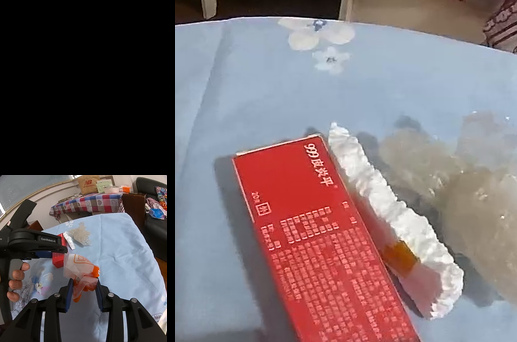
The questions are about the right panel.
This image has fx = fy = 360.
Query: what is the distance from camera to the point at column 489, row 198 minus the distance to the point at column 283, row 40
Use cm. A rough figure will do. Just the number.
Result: -9
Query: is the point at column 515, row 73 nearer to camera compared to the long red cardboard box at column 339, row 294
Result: Nope.
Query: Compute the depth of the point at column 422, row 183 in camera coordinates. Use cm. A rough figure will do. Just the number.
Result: 15
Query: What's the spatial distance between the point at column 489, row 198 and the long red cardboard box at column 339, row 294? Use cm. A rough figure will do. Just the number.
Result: 7
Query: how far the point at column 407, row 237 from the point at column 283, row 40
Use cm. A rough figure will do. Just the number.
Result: 16
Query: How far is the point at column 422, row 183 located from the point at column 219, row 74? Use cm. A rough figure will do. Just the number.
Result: 14
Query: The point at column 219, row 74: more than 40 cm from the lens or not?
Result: Nope.
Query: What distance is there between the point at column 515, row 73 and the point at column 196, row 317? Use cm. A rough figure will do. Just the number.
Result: 25
